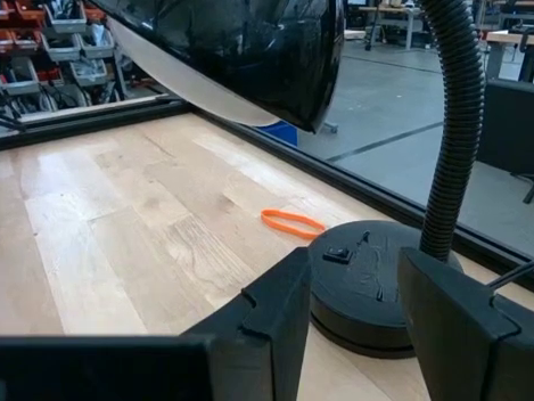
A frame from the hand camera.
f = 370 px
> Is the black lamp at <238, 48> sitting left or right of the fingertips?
It's left for the black lamp at <238, 48>.
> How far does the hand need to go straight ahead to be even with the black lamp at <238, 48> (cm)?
6.6 cm forward.
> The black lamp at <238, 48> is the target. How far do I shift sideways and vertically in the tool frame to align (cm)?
You'd move 4.3 cm left and 6.0 cm up.
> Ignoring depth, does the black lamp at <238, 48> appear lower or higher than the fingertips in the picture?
The black lamp at <238, 48> is higher in the picture.
